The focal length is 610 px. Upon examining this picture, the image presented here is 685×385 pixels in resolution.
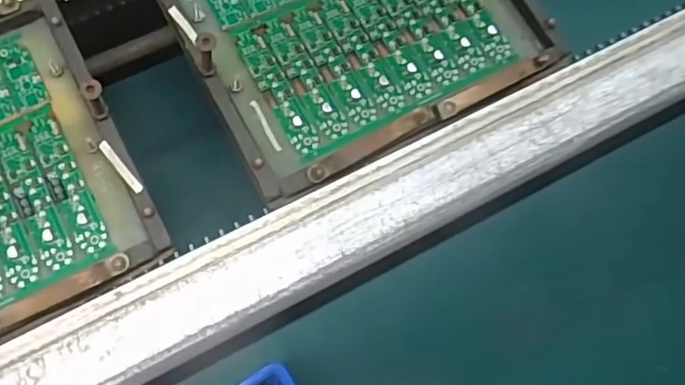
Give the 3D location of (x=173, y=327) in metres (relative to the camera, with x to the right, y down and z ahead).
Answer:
(-0.089, 0.071, 0.315)

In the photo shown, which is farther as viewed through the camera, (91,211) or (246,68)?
(246,68)

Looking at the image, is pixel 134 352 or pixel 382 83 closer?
pixel 134 352

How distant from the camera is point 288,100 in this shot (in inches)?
14.49

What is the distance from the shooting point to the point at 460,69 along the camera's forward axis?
1.301ft

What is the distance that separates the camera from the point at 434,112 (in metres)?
0.366

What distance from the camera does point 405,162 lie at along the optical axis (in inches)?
14.47

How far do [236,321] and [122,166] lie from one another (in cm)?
10.6

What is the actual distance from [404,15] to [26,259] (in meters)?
0.275

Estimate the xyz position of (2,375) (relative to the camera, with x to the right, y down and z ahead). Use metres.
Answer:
(-0.171, 0.093, 0.292)

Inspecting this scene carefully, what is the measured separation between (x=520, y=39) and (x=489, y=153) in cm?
8.9

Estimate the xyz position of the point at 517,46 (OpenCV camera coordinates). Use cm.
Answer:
(11.1, -9.5, 40.7)

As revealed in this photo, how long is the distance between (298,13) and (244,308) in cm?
18.9

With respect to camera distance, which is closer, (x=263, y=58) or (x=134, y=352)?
(x=134, y=352)

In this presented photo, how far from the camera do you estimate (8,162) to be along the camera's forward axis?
12.80 inches

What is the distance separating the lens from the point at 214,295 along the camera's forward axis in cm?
32.3

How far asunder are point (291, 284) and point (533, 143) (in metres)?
0.167

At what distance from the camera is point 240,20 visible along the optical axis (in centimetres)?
37.6

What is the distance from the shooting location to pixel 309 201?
35.1 centimetres

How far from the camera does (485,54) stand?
402mm

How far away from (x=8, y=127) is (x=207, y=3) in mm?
144
